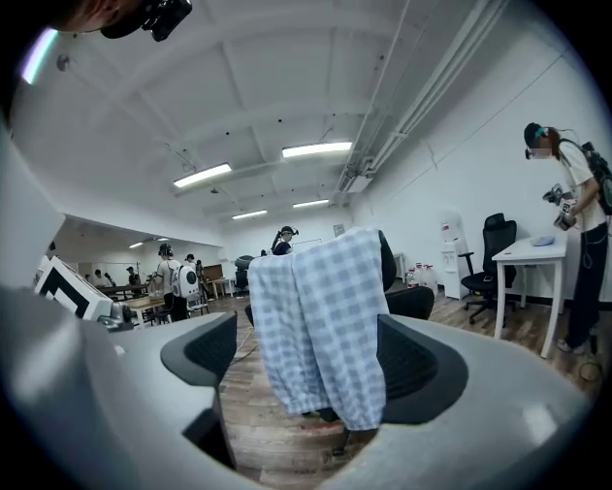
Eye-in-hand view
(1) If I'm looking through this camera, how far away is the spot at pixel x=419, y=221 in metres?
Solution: Approx. 2.4 meters.
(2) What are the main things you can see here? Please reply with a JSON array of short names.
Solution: ["checked garment", "office chairs", "white table", "people wearing headgear", "backpacks", "ceiling lights", "water dispenser", "wooden tables"]
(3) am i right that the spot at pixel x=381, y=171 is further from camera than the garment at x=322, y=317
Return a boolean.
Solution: True
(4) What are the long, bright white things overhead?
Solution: They are ceiling lights.
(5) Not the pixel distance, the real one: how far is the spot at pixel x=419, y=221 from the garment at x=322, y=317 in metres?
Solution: Approx. 3.2 meters.
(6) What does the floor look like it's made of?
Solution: Wood or wood-look planks
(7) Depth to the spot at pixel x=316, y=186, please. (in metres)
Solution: Approx. 4.6 meters.
